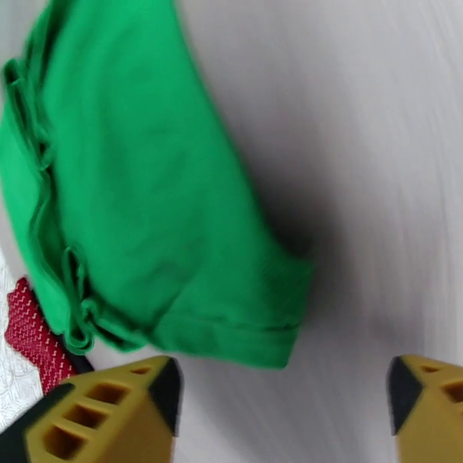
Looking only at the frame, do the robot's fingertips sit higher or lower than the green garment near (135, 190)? lower
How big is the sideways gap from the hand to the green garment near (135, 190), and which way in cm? left 7.3 cm
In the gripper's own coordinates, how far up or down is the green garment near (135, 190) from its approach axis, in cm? up 3.1 cm
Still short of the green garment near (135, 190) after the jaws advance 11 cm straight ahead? no
